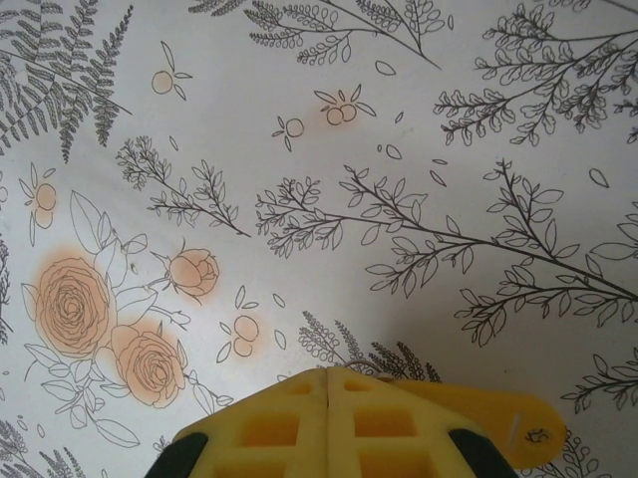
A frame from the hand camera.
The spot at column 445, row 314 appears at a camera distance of 0.105 m.
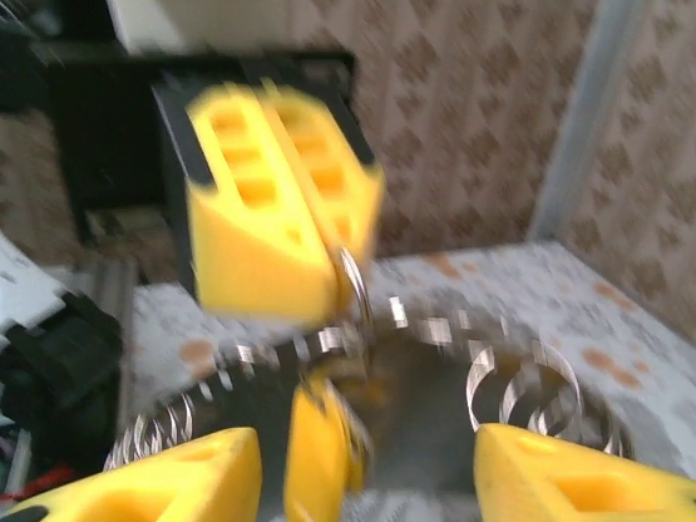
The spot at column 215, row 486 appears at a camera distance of 0.070 m.
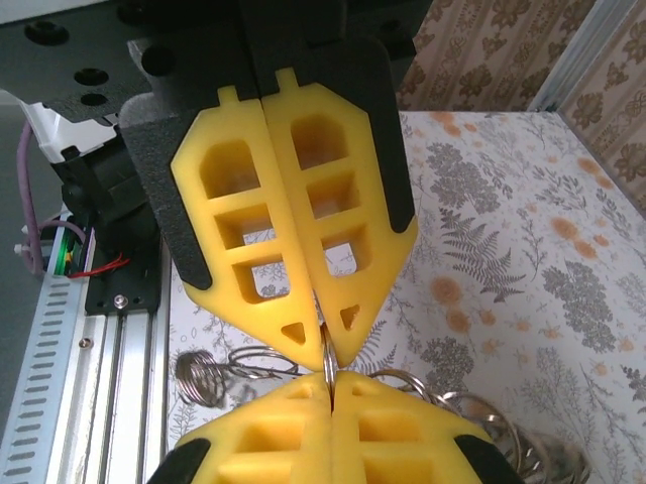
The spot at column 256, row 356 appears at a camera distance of 0.404 m.
